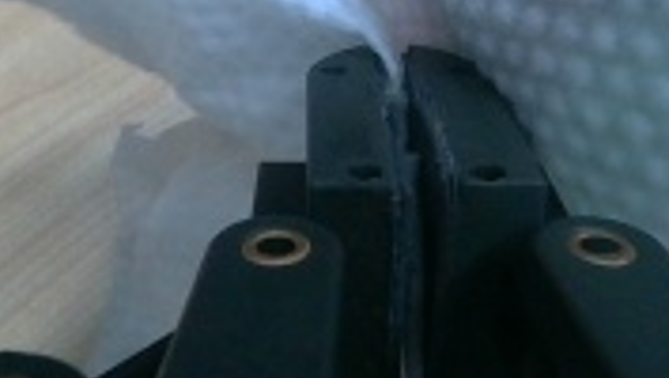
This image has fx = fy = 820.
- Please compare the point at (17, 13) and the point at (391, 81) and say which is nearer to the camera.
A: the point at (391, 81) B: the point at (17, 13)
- A
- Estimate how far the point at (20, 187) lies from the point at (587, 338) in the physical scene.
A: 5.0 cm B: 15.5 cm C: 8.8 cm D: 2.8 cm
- B
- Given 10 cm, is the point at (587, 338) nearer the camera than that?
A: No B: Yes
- B
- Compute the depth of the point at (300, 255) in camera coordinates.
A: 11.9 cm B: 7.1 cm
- B
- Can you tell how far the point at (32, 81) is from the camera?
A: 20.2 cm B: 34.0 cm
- A
